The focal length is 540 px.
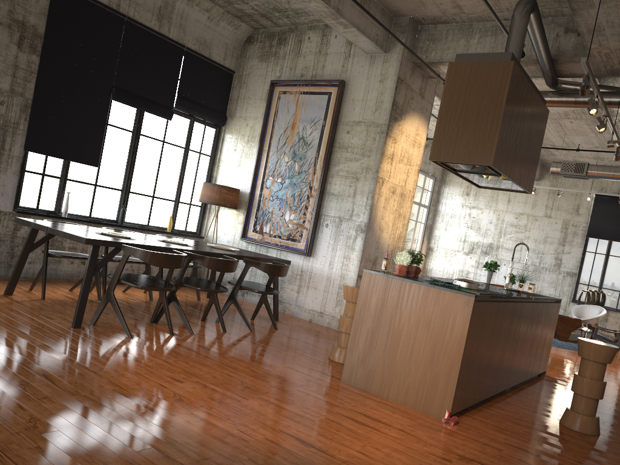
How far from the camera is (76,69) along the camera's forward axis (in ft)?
27.2

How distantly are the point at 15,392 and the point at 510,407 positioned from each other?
5086 mm

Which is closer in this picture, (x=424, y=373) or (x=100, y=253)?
(x=424, y=373)

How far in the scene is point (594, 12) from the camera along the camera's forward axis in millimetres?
6195

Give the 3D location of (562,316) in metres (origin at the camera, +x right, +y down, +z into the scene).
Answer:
(5.71, 1.52, 12.13)

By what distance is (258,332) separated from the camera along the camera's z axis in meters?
7.56

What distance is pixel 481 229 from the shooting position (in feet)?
62.3

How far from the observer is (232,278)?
10.5m

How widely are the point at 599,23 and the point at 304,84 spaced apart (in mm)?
4898

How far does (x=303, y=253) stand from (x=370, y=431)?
514cm

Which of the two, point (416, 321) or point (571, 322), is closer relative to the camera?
point (416, 321)

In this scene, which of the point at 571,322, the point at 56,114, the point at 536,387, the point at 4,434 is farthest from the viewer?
the point at 571,322

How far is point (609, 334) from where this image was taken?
16.5 m

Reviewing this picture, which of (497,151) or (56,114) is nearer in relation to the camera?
(497,151)

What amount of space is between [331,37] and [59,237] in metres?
5.77

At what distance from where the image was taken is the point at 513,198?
18.5m

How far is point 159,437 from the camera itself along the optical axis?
3594mm

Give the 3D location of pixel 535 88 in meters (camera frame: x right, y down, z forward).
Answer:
(2.53, -1.81, 6.02)

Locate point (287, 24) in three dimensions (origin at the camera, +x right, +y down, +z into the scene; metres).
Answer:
(-0.42, -4.24, 10.10)

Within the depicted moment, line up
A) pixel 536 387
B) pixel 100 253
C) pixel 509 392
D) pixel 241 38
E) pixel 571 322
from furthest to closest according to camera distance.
pixel 571 322 > pixel 241 38 > pixel 100 253 > pixel 536 387 > pixel 509 392

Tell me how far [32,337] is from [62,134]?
417cm

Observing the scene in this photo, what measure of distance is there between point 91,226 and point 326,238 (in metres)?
3.94

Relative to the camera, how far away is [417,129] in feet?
31.7
